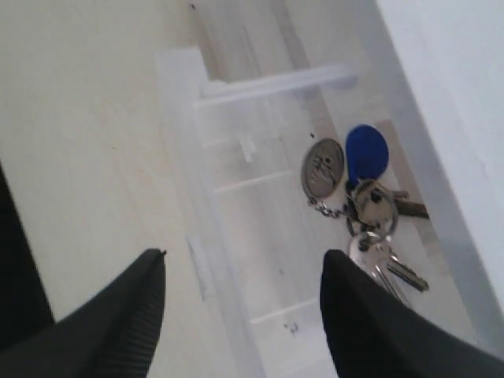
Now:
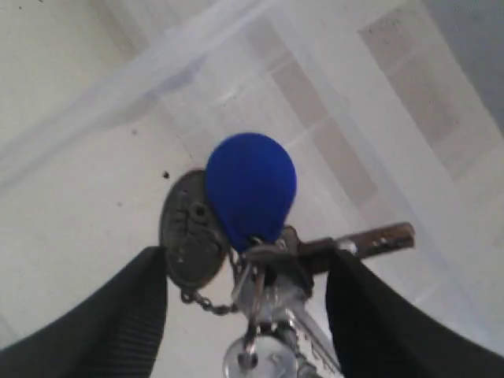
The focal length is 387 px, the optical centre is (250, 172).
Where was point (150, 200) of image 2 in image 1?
[212, 211]
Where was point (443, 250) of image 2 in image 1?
hidden
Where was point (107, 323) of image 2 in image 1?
on the gripper
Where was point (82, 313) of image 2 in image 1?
on the gripper
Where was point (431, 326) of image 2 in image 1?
on the gripper
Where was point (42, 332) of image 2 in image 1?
on the gripper
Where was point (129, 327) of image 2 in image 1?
on the gripper
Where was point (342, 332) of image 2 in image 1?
on the gripper
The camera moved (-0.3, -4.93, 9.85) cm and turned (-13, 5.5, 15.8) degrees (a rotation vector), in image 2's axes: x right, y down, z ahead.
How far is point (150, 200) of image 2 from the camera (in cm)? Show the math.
In image 1: (212, 211)
Lens distortion: small
Without the rotation = (212, 211) rotated by (13, -5.5, -15.8) degrees = (174, 138)
Shift in y = 138 - 200 = -62 px
Pixels from centre = 138 - 172 = -34 px
Depth = (focal length * move down - pixels from centre * move ahead) / shift = (387 * (-4.93) - (-34) * 9.85) / (-62) = (-1907.91 - (-334.9)) / (-62) = -1573.01 / (-62) = 25.4 cm
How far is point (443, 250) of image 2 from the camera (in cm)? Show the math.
In image 1: hidden, so can't triangulate
Estimated depth ≈ 32.6 cm
